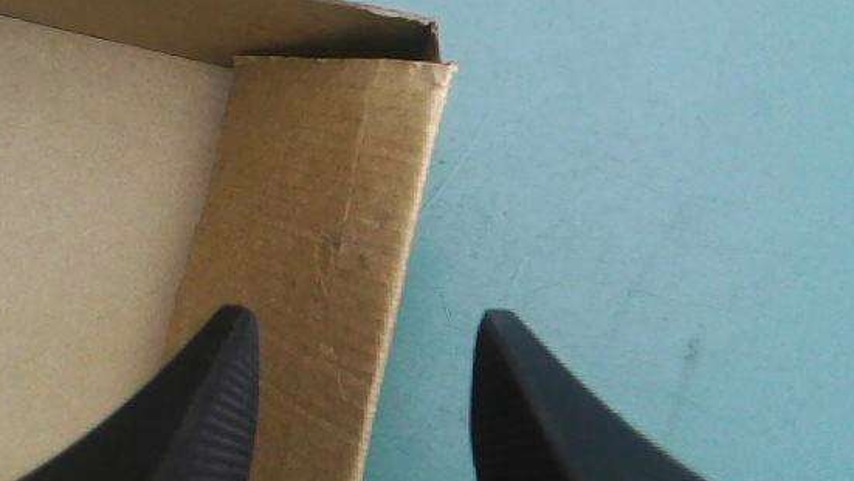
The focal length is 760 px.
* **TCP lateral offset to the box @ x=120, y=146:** 8.8 cm left
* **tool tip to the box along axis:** 15.8 cm
